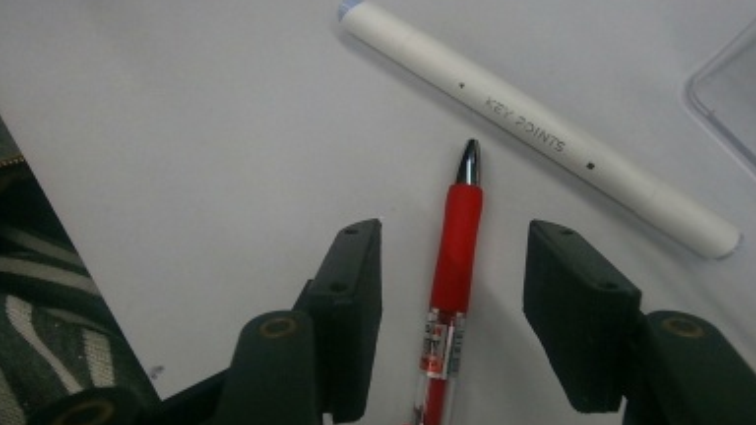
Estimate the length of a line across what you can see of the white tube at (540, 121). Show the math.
Physical size ≈ 1.1 cm
Edge pixels: (528, 142), (548, 110)
Size in pixels = sqrt((548 - 528)^2 + (142 - 110)^2) = 38 px
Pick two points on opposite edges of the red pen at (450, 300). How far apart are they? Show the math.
Physical size ≈ 1.1 cm
Edge pixels: (431, 297), (466, 303)
Size in pixels = sqrt((466 - 431)^2 + (303 - 297)^2) = 36 px
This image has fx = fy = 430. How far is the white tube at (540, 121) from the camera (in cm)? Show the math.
Distance from the camera = focal length * physical size / size in pixels = 430 * 1.1 / 38 = 12.4 cm
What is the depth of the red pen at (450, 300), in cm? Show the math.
Distance from the camera = focal length * physical size / size in pixels = 430 * 1.1 / 36 = 13.1 cm
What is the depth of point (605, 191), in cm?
13.2
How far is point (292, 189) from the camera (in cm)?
14.6
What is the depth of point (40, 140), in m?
0.157
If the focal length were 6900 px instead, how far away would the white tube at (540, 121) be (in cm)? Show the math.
Distance from the camera = focal length * physical size / size in pixels = 6900 * 1.1 / 38 = 199.7 cm
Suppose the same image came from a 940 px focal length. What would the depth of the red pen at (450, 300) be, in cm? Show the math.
Distance from the camera = focal length * physical size / size in pixels = 940 * 1.1 / 36 = 28.7 cm
